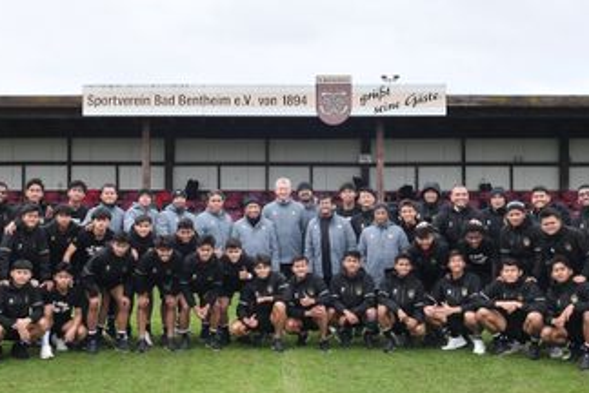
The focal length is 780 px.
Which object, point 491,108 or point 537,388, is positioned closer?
point 537,388

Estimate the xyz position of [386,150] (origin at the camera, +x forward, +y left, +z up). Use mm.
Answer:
(21328, -2511, 1278)

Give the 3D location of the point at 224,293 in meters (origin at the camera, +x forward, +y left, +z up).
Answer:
(8.37, 0.76, -1.05)

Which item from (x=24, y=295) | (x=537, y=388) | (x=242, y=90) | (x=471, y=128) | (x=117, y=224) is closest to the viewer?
(x=537, y=388)

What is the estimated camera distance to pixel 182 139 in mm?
21096

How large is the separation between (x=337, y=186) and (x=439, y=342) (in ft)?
43.0

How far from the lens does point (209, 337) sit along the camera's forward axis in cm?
831

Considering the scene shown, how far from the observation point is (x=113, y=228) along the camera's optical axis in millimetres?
8875

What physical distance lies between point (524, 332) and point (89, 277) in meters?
4.44

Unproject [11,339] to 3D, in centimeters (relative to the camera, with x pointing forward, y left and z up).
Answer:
(768, 282, -142)

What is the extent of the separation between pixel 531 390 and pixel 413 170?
15.6 metres

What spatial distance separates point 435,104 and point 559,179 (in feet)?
21.3

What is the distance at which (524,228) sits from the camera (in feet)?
26.8

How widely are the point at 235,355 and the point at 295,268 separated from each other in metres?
1.20

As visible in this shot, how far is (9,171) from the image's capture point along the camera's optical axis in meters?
21.0

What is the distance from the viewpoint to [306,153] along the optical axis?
21.3m

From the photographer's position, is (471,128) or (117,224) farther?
(471,128)

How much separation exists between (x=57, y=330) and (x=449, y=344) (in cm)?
408

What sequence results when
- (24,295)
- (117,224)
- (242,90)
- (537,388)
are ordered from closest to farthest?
(537,388) < (24,295) < (117,224) < (242,90)

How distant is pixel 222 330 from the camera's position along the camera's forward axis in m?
8.30

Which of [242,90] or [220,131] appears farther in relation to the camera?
[220,131]

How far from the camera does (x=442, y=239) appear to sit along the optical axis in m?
8.52

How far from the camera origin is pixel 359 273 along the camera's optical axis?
8.38 meters
